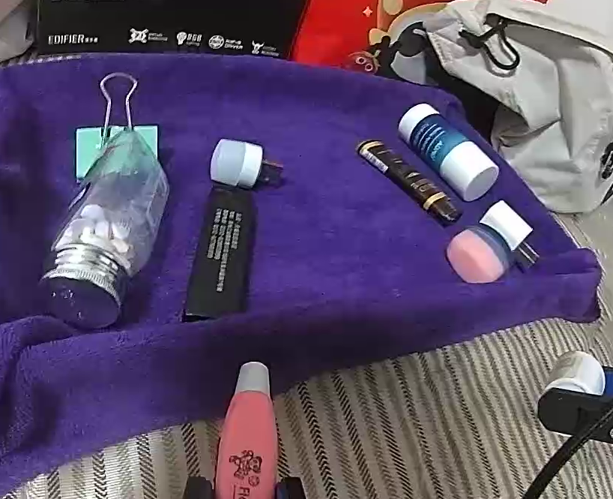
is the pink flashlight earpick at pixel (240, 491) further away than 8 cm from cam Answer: Yes.
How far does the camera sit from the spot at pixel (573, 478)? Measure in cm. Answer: About 18.8 cm.
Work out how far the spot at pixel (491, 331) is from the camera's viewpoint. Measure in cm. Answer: I'd say 23.6 cm.
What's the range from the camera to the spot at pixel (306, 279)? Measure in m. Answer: I'd estimate 0.207 m.
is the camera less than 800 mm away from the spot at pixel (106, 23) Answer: Yes.
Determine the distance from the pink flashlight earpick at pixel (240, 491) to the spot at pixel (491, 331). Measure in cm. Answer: 17.9 cm or so.
